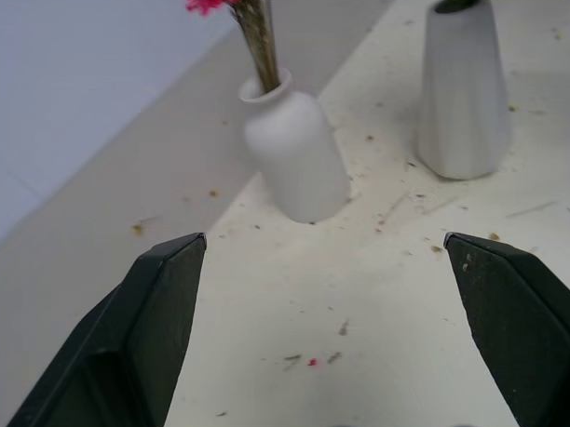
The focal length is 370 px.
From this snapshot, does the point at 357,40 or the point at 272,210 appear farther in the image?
the point at 357,40

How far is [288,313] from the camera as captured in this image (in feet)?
1.026

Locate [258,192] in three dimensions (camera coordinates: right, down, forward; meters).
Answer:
(-0.031, -0.025, 0.429)

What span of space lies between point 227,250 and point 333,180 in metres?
0.132

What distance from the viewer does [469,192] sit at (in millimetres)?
325

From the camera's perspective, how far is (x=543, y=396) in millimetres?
65

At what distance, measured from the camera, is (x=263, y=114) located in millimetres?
294

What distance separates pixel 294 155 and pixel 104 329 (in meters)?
0.260

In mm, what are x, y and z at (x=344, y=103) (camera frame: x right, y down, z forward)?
(76, -141, 473)

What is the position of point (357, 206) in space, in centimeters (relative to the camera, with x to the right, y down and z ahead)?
(7.1, -0.6, 36.3)

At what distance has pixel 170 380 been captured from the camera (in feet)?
0.249

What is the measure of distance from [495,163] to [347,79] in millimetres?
253

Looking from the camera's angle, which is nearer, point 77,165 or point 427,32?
point 427,32

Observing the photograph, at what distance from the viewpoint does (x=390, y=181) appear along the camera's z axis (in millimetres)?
367

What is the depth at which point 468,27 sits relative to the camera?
0.242m

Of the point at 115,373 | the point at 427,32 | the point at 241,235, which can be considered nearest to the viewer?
the point at 115,373

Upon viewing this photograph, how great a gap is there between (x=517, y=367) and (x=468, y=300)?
0.070ft

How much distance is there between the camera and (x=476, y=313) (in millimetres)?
89

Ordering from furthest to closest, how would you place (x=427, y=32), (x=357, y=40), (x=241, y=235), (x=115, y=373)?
(x=357, y=40), (x=241, y=235), (x=427, y=32), (x=115, y=373)

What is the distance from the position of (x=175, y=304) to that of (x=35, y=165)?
0.655 meters

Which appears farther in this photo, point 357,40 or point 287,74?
point 357,40

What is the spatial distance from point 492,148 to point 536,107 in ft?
0.329

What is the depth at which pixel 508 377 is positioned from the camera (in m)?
0.075
